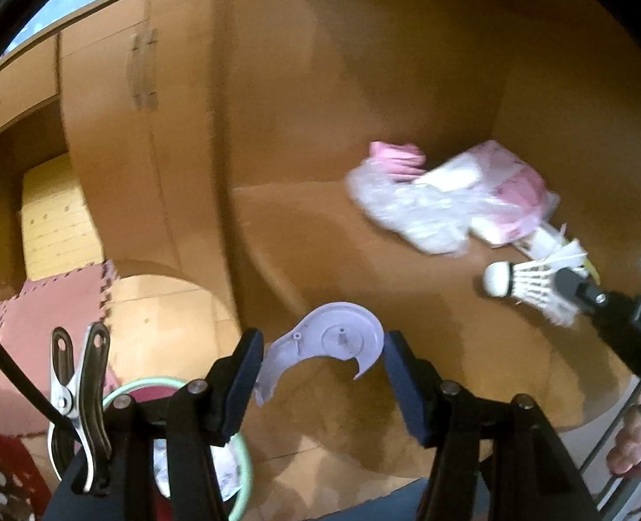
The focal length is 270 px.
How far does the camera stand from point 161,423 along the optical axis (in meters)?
0.062

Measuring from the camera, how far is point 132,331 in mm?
600

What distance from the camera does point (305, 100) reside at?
0.785 feet

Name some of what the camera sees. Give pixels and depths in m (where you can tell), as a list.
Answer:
- red perforated basket (4, 482)
- white shuttlecock (525, 286): 0.171 m
- lilac plastic disc fragment (332, 333): 0.131 m
- wooden desk (332, 251): 0.226 m
- mint-rimmed bin (240, 456): 0.248 m

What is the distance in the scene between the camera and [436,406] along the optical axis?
0.069 meters

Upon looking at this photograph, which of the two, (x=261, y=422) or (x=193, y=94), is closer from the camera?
(x=193, y=94)

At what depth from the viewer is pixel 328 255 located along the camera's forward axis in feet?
0.725

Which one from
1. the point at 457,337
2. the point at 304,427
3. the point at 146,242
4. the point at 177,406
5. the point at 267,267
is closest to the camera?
the point at 177,406

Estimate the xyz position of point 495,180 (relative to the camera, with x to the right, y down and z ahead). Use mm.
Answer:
(200, -92, 250)

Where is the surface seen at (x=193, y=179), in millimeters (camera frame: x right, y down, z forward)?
(-220, -141, 416)

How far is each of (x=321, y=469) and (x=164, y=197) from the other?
0.659 metres

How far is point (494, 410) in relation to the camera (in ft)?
0.208

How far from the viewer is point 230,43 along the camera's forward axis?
0.173 metres

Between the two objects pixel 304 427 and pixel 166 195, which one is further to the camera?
pixel 166 195

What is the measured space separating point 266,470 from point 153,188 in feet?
2.096

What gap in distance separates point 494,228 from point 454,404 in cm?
23.7

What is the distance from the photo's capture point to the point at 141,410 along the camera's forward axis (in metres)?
0.064

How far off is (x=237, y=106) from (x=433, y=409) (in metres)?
0.274
